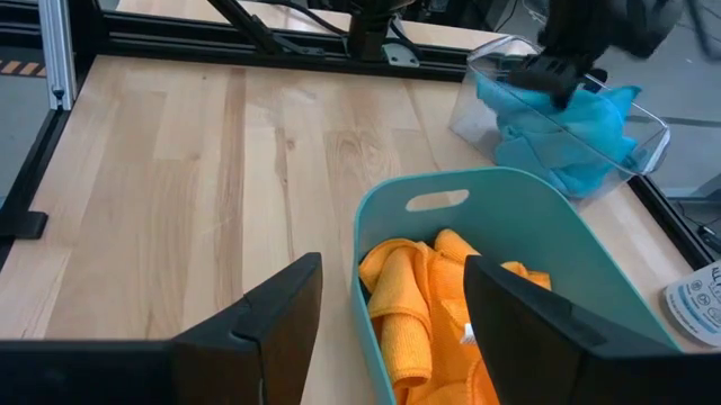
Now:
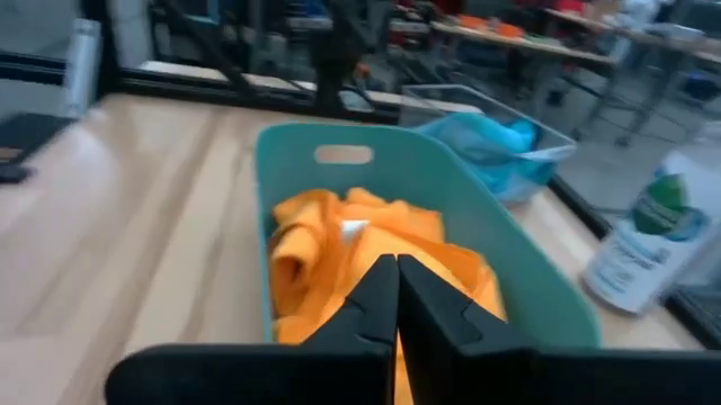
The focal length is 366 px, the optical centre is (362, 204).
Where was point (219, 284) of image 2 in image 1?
[309, 364]
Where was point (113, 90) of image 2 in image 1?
[98, 52]
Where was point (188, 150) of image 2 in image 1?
[219, 151]
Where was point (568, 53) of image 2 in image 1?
out of view
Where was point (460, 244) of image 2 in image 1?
hidden
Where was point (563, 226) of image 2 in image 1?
[635, 225]
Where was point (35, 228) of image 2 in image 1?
[81, 310]
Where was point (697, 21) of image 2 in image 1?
out of view
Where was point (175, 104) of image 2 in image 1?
[180, 68]
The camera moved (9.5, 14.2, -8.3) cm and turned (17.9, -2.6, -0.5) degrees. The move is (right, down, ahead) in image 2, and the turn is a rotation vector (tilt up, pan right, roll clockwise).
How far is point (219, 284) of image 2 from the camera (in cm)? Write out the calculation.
Same point in image 1: (309, 364)
Lens distortion: small
Corrected for the turn = (309, 364) rotated by (-17.9, 2.6, 0.5) degrees = (314, 526)
Shift in y = 526 - 284 = 242 px
Pixels from centre = 526 - 204 = 322 px
Depth = (focal length * move down - pixels from centre * move ahead) / shift = (366 * 14.2 - 322 * (-8.3)) / 242 = (5197.2 - (-2672.6)) / 242 = 7869.8 / 242 = 32.5 cm
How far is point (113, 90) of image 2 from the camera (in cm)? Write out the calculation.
Same point in image 1: (98, 52)
Lens distortion: small
Corrected for the turn = (98, 52) rotated by (-17.9, 2.6, 0.5) degrees = (141, 175)
Shift in y = 175 - 90 = 85 px
Pixels from centre = 175 - 204 = -29 px
Depth = (focal length * move down - pixels from centre * move ahead) / shift = (366 * 14.2 - (-29) * (-8.3)) / 85 = (5197.2 - 240.7) / 85 = 4956.5 / 85 = 58.3 cm
